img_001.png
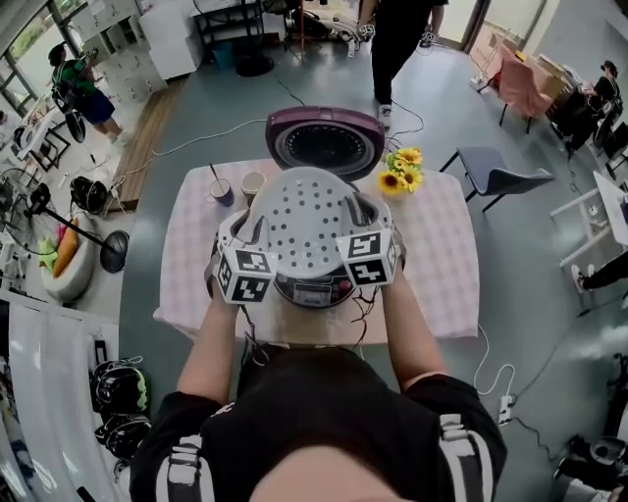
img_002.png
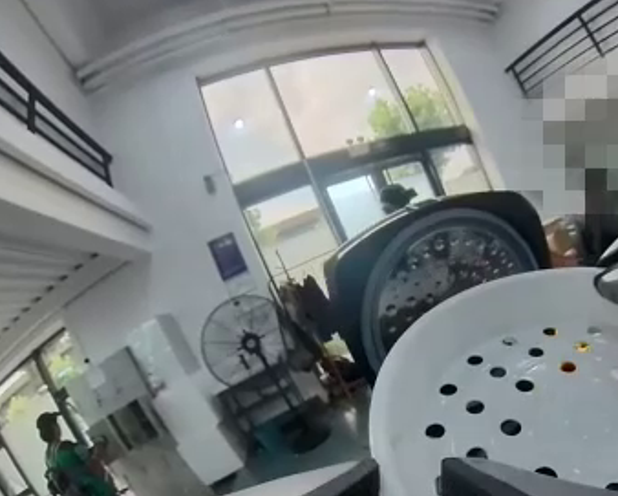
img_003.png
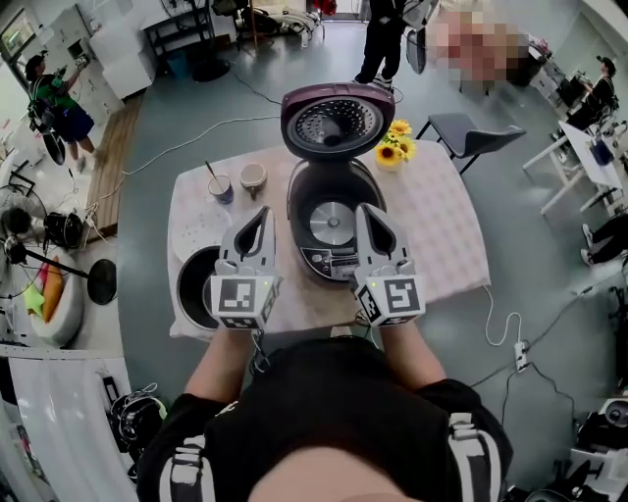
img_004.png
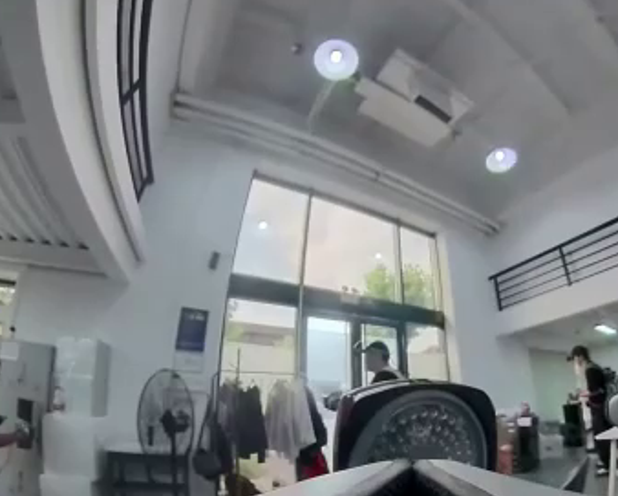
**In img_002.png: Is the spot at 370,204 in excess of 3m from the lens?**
yes

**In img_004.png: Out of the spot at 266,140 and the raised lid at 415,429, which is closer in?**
the raised lid at 415,429

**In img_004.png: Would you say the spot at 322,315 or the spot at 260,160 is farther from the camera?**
the spot at 260,160

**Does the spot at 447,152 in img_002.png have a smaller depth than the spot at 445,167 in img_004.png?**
yes

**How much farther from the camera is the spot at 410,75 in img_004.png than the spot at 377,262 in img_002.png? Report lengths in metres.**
3.30m

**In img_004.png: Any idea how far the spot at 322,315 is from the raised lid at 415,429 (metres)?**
3.53m

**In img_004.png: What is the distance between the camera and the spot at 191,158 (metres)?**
3.96m

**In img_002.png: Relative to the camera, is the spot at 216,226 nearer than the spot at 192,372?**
no

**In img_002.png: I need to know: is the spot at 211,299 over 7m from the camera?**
no

